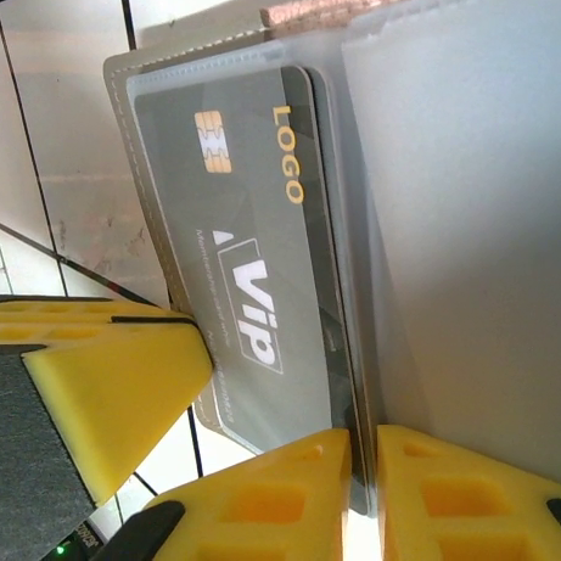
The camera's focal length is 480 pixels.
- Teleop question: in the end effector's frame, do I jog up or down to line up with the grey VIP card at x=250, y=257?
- Up
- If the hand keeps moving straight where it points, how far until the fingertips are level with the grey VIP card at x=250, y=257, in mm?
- ~19 mm
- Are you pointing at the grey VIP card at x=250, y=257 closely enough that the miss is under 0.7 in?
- No
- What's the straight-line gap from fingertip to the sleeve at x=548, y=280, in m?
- ~0.052 m
